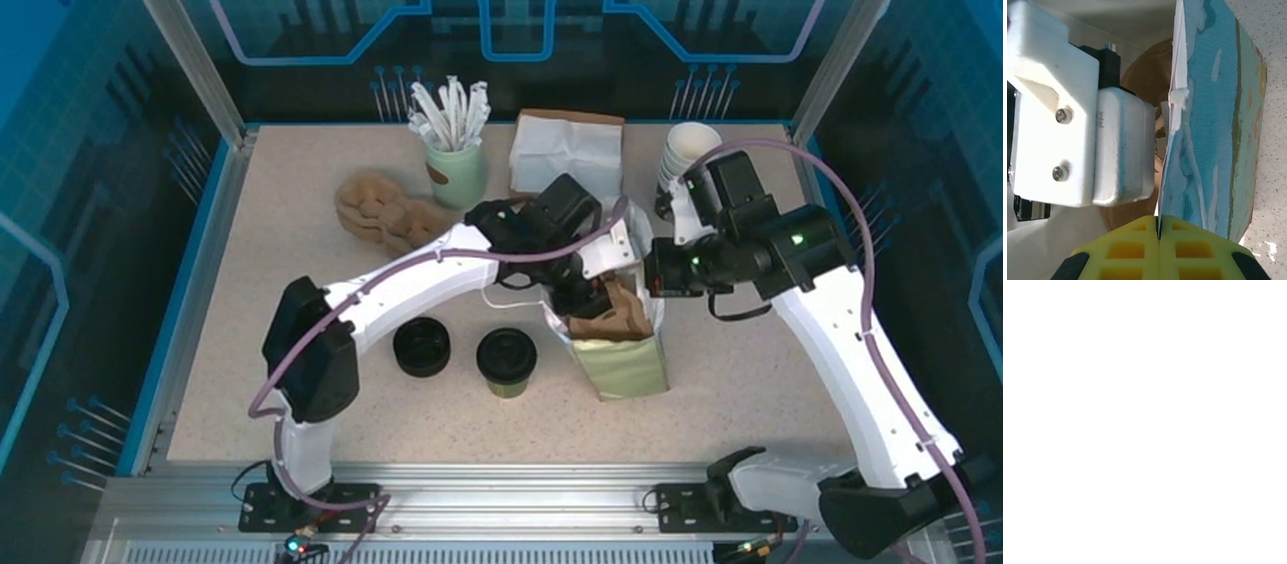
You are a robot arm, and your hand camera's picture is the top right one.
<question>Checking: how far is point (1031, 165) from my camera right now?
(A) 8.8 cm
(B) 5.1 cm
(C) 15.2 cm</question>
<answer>(A) 8.8 cm</answer>
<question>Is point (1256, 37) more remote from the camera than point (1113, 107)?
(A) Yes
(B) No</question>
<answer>(A) Yes</answer>
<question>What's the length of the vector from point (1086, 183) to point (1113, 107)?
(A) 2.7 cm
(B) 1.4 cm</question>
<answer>(A) 2.7 cm</answer>
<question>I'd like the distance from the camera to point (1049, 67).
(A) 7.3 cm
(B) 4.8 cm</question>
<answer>(A) 7.3 cm</answer>
